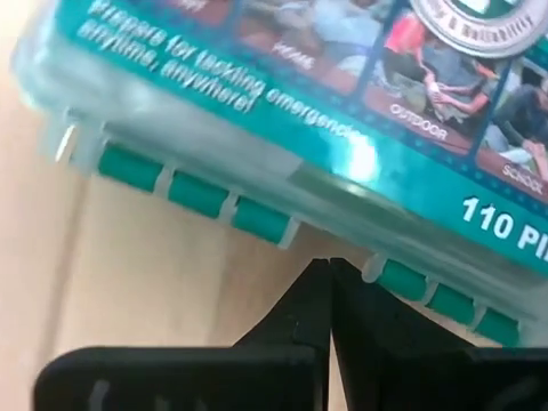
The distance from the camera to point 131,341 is 4.6 in.
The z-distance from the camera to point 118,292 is 4.5 in.
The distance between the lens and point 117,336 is 4.6 in.
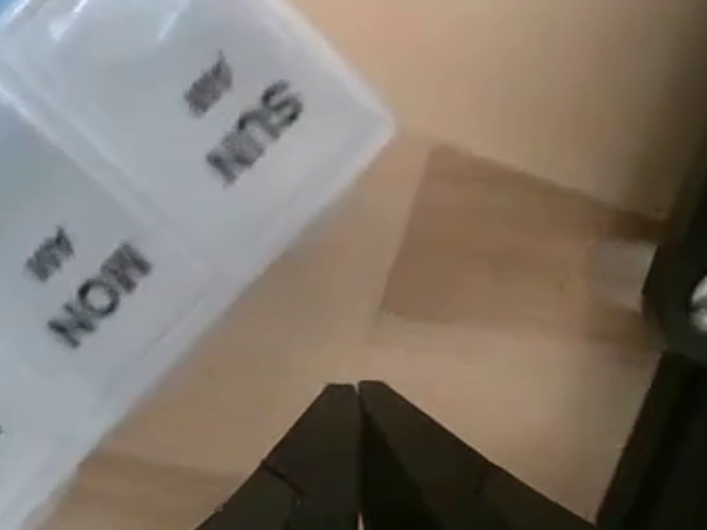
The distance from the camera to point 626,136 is 4.9 in.
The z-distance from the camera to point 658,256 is 4.3 in.
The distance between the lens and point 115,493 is 4.5 in.
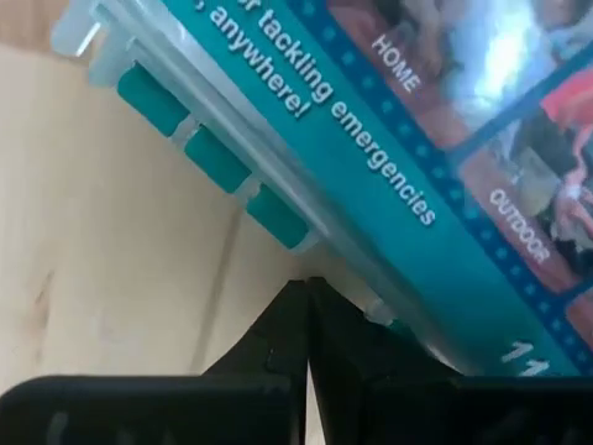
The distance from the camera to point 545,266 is 3.0 in.
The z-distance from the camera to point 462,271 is 3.0 in.
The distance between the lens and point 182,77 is 2.7 in.
